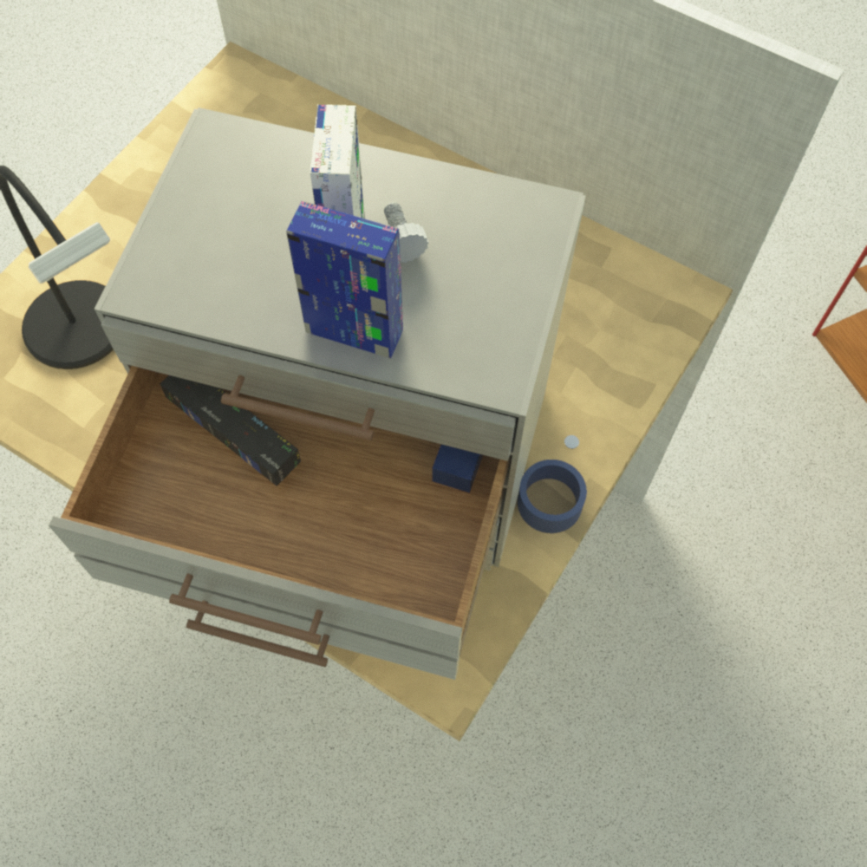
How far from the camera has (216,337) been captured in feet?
3.669

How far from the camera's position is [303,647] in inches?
91.88

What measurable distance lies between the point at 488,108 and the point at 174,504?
846 mm

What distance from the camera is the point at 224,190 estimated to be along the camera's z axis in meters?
1.205

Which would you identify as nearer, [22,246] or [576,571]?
[576,571]

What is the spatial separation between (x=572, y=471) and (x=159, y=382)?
0.582 meters

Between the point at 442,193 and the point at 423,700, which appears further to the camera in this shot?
the point at 423,700

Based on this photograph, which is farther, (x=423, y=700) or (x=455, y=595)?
(x=423, y=700)

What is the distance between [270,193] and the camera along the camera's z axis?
120.3 centimetres

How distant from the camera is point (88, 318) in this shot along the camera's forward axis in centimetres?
165.0

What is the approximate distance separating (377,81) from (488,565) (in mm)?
857

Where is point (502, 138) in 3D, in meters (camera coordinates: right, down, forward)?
(0.112, -0.479, 1.725)

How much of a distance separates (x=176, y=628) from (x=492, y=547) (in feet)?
3.890

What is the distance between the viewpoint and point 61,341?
163.2cm

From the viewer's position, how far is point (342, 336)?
110.1 cm

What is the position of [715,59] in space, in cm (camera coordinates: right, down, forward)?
(36.3, -48.1, 136.7)

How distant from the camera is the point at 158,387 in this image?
1295mm
